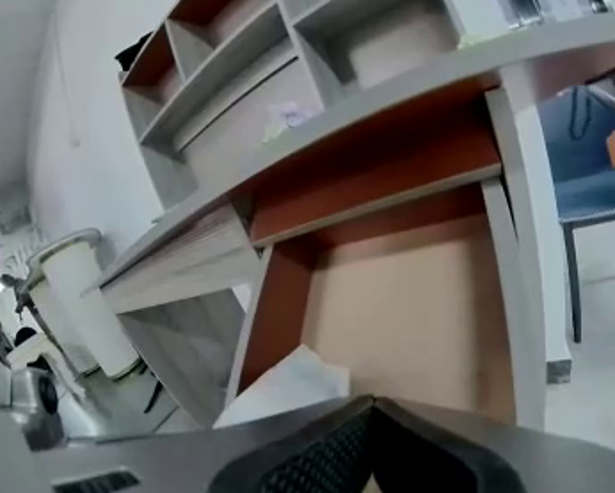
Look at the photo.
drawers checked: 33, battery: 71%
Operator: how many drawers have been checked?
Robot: 33 drawers
Operator: The surface at (267, 392) and the blue chair @ (614, 198): which is further from the camera? Reply in plain English.
Robot: The farther one is the blue chair @ (614, 198).
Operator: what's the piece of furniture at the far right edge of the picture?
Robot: a chair
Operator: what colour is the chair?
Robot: the chair is blue.
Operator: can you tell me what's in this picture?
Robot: it's a tilted close view of a grey desk with shelves on top and a drawer pulled open, with a white piece of something at the drawer's corner and part of a gripper at the bottom.
